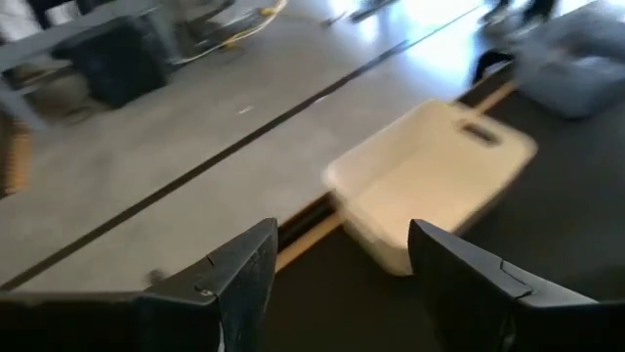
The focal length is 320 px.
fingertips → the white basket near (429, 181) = 33.7 centimetres
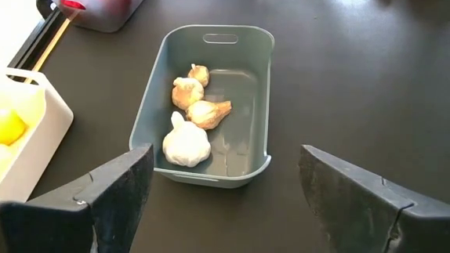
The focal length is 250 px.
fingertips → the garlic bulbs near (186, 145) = 19.3 centimetres
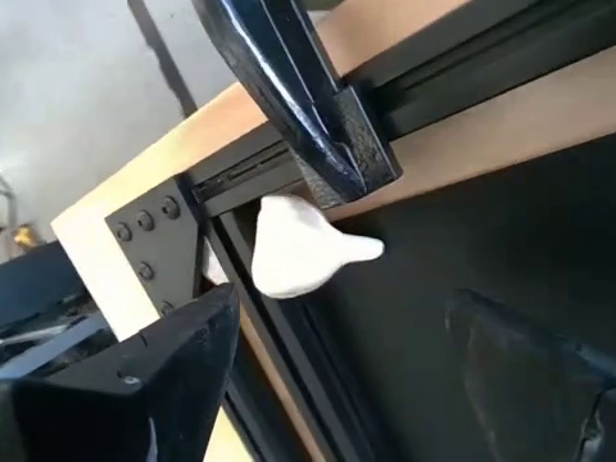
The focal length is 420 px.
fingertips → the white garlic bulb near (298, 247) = 3.1 centimetres
